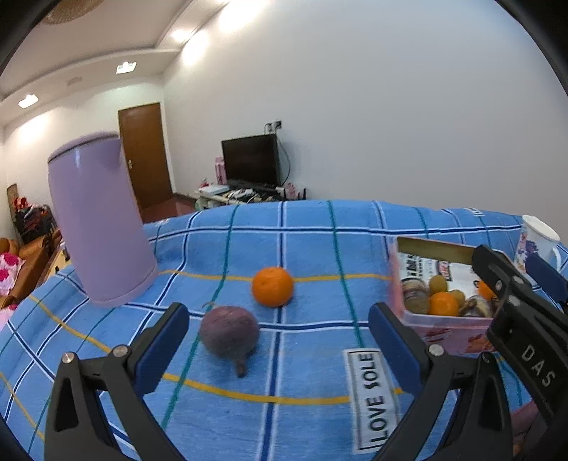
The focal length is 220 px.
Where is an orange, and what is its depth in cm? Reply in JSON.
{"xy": [273, 286], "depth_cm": 22.5}
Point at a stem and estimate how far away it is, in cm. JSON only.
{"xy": [228, 335], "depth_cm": 15.5}
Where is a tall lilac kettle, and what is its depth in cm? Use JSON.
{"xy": [97, 227], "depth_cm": 20.0}
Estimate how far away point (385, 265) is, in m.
0.280
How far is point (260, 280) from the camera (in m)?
0.231
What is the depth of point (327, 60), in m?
1.082
